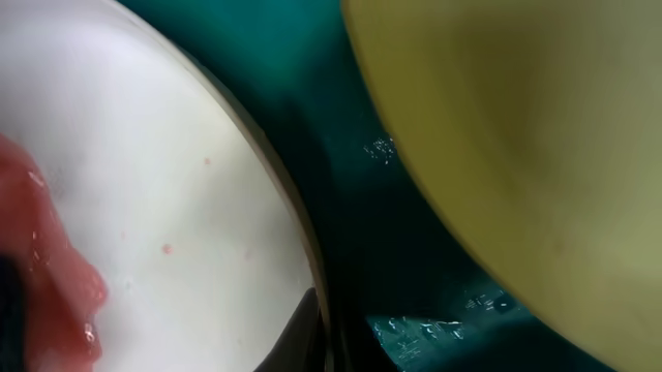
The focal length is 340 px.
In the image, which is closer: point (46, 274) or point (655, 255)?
point (655, 255)

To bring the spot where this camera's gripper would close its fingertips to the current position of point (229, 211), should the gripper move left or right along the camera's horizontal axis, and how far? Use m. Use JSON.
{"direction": "left", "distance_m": 0.030}

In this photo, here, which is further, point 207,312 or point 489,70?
point 207,312

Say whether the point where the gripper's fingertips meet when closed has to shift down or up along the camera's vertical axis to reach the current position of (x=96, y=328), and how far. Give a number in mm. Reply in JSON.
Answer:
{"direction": "down", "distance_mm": 25}

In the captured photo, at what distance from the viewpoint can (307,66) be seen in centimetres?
8.0

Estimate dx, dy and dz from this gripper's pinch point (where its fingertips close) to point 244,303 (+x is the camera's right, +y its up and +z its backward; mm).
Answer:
(-27, -4, -14)

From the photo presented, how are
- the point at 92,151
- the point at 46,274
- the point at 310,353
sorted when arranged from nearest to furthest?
the point at 310,353, the point at 92,151, the point at 46,274

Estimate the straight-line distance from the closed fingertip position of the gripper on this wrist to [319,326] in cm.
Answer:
2.2

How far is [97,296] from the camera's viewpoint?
0.13 metres

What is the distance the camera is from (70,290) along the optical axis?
5.39 inches

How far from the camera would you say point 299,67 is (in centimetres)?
8.1

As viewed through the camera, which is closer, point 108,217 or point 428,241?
point 428,241

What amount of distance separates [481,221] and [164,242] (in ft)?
0.33

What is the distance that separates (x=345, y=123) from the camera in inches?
3.21

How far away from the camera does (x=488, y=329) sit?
86mm

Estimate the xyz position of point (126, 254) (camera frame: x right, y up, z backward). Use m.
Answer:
(-0.075, -0.026, -0.124)

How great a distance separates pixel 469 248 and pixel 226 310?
0.08m

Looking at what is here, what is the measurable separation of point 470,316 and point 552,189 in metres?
0.04

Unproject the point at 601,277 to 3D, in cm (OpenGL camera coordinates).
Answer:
(5.5, -1.9, -6.7)

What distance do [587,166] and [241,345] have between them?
109mm

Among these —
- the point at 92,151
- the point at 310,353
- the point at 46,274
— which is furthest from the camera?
the point at 46,274

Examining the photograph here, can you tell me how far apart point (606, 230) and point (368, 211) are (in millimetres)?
50

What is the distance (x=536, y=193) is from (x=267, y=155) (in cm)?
6.4

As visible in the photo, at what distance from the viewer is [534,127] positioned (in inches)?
2.67

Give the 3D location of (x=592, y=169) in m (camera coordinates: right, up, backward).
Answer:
(0.052, 0.003, -0.065)

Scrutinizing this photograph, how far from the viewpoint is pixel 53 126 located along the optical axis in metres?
0.12

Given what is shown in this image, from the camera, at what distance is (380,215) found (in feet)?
0.28
